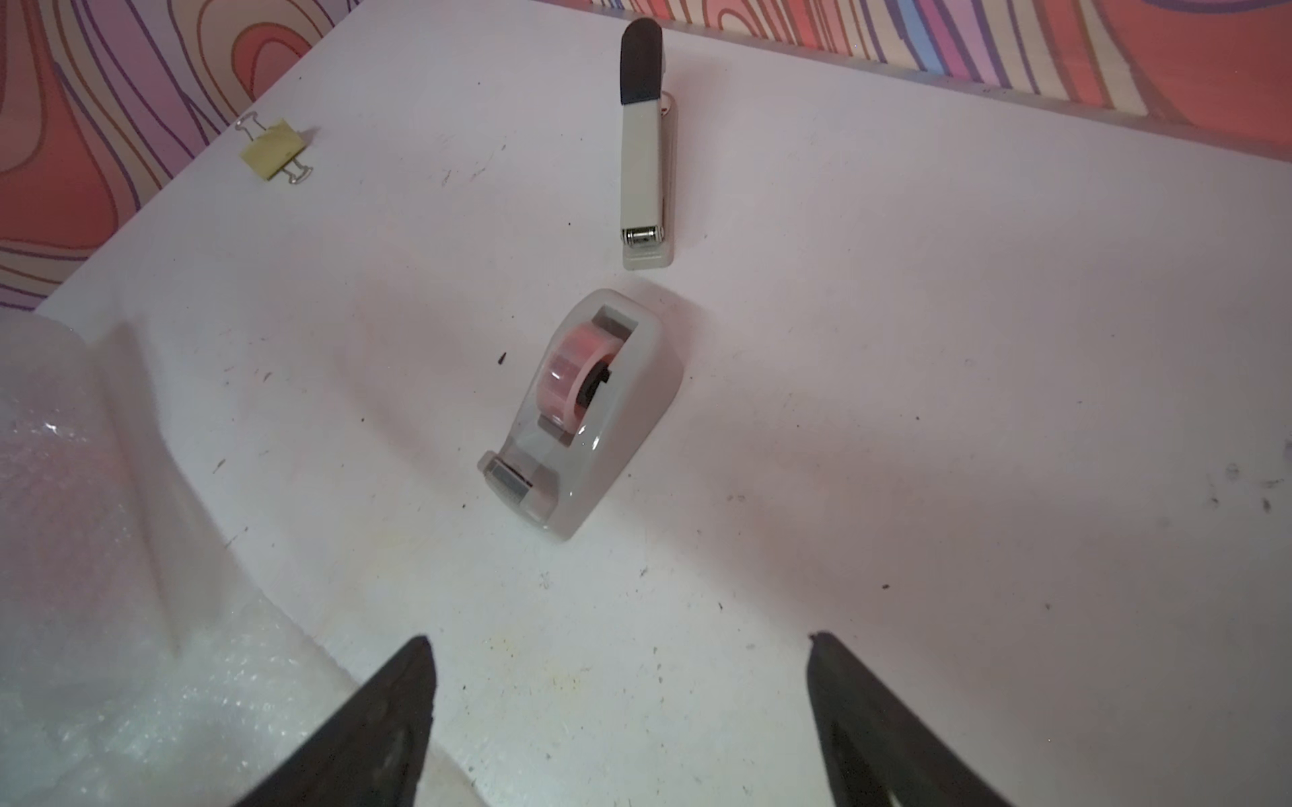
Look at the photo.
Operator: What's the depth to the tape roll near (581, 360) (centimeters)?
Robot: Along the camera's viewing axis, the tape roll near (581, 360) is 21.2 cm out.
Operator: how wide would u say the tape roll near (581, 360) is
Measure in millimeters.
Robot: Width-wise, the tape roll near (581, 360) comes in at 25 mm.
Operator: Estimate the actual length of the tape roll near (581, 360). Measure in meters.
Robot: The longest measurement of the tape roll near (581, 360) is around 0.048 m.
